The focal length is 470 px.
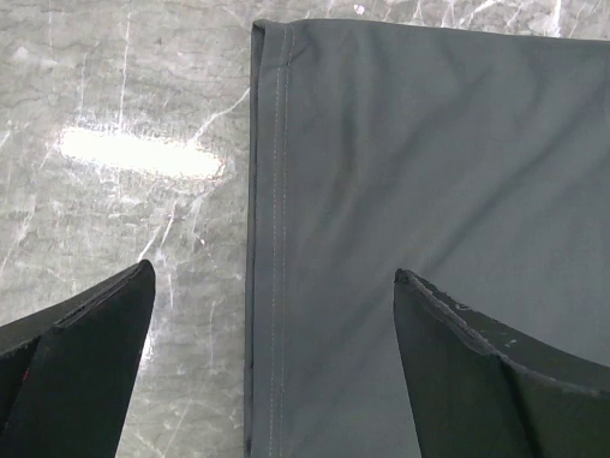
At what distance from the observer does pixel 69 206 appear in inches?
10.54

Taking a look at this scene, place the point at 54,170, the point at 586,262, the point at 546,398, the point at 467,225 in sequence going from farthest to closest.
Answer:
the point at 586,262 → the point at 467,225 → the point at 54,170 → the point at 546,398

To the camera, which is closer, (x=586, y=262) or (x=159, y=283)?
(x=159, y=283)

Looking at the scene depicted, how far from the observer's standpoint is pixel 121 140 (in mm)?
273

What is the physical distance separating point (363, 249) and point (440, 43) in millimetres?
147

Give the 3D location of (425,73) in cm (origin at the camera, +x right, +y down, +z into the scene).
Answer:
(8.0, -10.3, 31.3)

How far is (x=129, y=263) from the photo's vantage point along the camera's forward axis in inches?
10.88

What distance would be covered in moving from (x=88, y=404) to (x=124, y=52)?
228 mm

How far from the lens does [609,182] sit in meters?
0.35

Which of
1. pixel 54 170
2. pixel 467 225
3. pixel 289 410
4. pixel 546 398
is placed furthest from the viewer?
pixel 467 225

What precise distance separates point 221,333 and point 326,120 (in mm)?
148

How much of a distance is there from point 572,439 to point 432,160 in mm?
275

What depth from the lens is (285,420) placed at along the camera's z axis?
0.30m

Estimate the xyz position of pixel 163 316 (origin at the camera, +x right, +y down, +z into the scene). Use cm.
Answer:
(-8.5, 5.3, 28.2)

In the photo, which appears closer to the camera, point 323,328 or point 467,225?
point 323,328

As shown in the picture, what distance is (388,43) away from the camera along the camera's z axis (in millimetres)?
307

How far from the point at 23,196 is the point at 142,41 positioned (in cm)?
11.3

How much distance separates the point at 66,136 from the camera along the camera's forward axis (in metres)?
0.27

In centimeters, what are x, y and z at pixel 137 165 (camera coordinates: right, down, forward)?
(-9.9, -3.8, 27.5)

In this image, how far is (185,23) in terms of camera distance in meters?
0.28

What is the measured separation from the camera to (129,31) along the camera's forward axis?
271mm

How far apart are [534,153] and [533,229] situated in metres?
0.05
